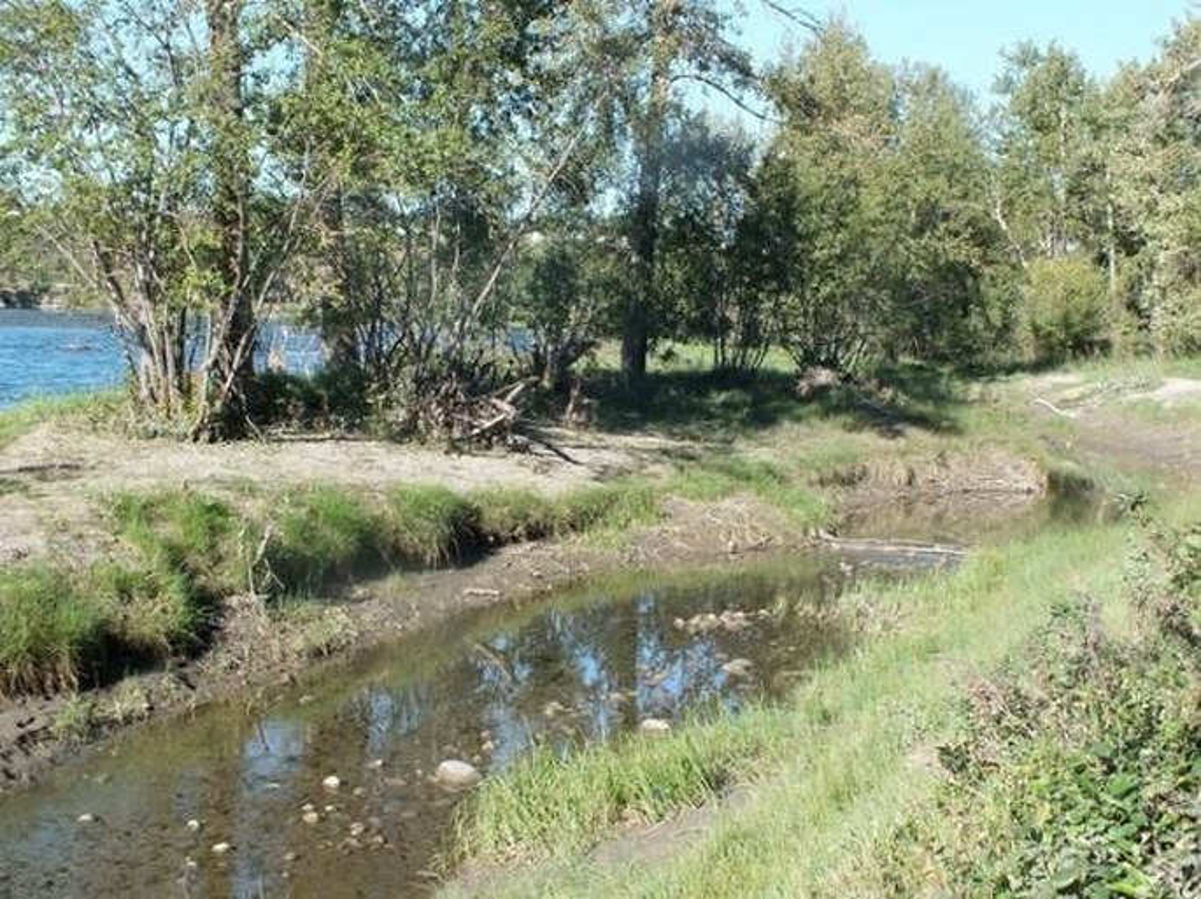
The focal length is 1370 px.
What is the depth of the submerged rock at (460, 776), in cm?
946.9
